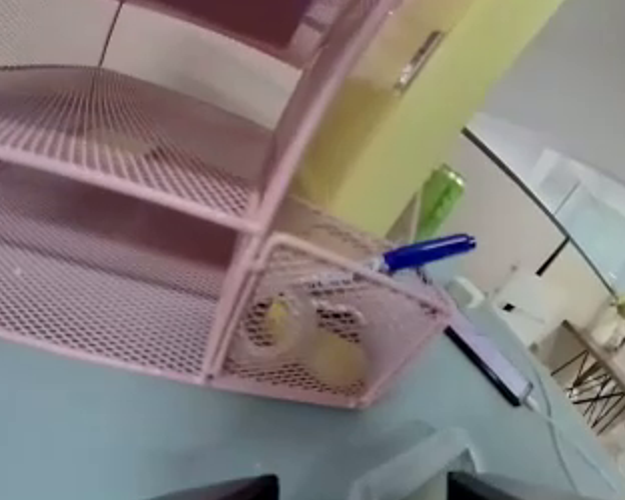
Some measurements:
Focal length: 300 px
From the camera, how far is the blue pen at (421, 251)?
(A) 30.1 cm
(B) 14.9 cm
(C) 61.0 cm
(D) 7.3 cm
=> (B) 14.9 cm
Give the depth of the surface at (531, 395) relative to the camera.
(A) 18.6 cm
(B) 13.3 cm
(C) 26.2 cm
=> (C) 26.2 cm
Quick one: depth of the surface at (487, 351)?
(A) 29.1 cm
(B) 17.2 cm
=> (A) 29.1 cm
